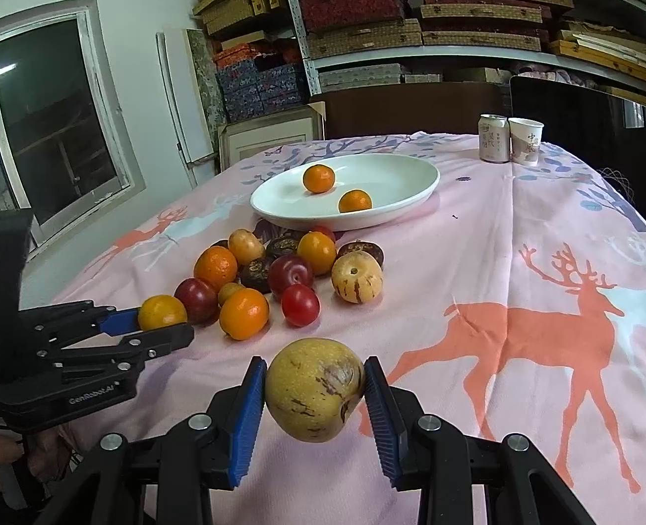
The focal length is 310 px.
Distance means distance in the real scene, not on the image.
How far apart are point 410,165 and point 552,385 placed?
1.231 ft

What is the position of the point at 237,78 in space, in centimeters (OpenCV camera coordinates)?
(-48.4, -108.7, 150.1)

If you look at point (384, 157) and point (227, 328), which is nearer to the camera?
point (227, 328)

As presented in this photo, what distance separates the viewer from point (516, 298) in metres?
0.201

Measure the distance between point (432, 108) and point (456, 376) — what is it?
1299 mm

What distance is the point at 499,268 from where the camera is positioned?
0.234 m

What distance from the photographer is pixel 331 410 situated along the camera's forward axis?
97mm

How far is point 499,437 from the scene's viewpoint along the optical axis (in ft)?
0.381

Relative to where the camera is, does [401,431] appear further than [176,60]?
No

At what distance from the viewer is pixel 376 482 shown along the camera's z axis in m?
0.110

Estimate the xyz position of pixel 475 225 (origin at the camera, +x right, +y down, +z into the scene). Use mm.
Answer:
(168, -43, 305)

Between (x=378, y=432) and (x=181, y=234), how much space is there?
0.432 metres

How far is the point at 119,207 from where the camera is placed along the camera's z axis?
1189mm

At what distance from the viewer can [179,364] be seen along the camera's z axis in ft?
0.634

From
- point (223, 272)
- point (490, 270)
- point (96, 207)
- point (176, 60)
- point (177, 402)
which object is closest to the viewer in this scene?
point (177, 402)

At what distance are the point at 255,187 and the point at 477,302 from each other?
0.469 metres

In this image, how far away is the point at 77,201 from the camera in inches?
41.17

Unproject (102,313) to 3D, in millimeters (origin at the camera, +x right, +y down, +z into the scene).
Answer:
(-163, 34, 181)

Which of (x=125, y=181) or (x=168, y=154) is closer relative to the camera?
(x=125, y=181)

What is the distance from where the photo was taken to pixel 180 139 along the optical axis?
1.438 meters

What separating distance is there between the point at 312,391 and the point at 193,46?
1.928 meters

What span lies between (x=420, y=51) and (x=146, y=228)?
126.4cm

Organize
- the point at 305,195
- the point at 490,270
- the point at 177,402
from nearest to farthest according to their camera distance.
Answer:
the point at 177,402 → the point at 490,270 → the point at 305,195
